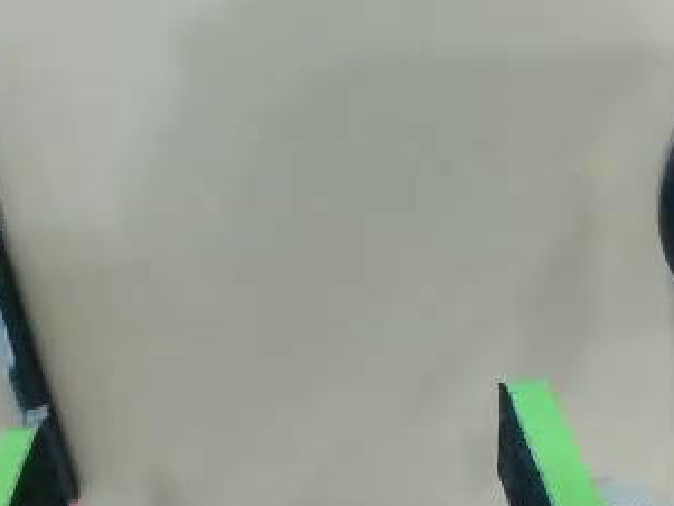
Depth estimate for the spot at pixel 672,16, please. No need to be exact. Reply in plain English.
The depth is 19 cm.
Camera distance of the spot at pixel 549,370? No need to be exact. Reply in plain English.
The spot at pixel 549,370 sits about 23 cm away.
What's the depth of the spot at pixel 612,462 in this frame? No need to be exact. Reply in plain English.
24 cm.
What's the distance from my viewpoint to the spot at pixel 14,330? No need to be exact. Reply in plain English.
The depth is 20 cm.
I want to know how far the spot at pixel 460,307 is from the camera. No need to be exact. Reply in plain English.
I'd say 22 cm.
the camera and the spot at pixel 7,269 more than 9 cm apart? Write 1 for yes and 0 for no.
1
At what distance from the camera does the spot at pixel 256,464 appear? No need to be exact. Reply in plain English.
Maybe 23 cm.
